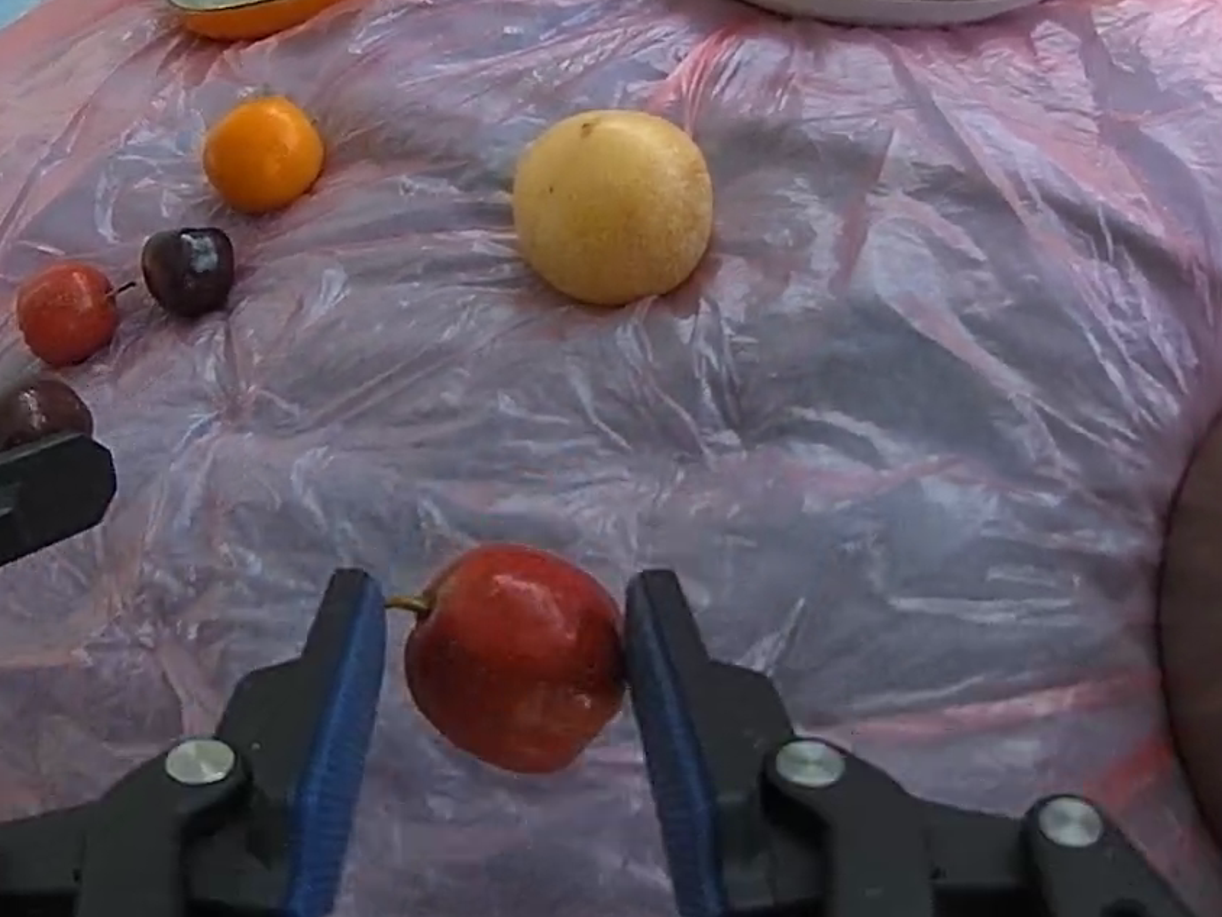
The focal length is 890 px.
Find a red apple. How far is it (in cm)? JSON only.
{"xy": [514, 648], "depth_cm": 10.7}
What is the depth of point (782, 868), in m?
0.068
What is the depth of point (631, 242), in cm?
20.6
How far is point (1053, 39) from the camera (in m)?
0.239
